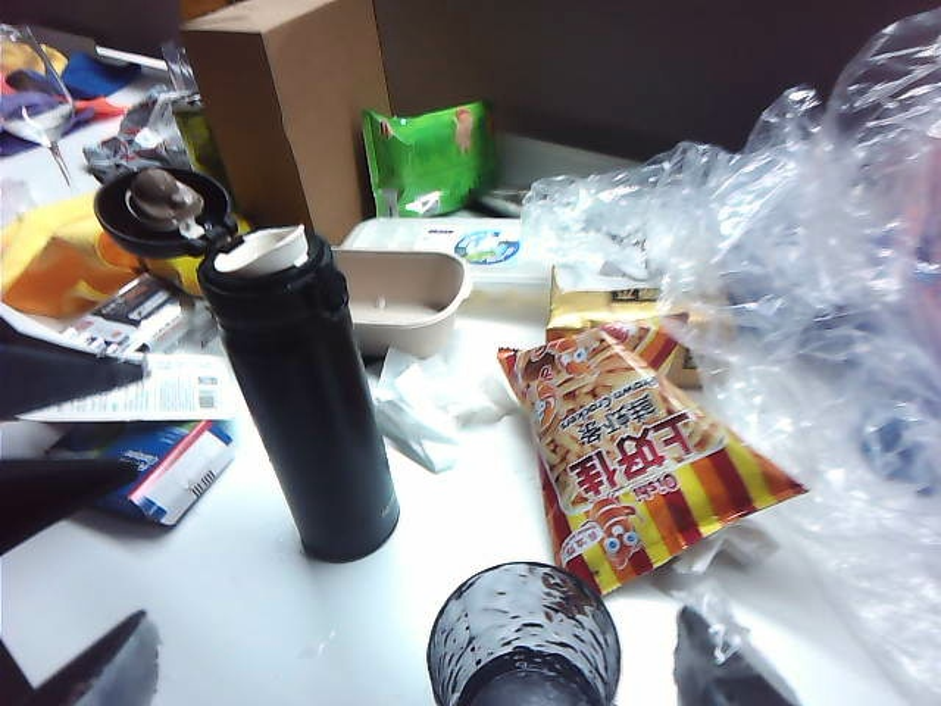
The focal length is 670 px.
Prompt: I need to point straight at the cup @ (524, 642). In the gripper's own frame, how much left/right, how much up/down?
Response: 28 mm to the right, 208 mm down.

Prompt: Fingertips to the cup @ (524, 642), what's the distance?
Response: Approximately 254 mm.

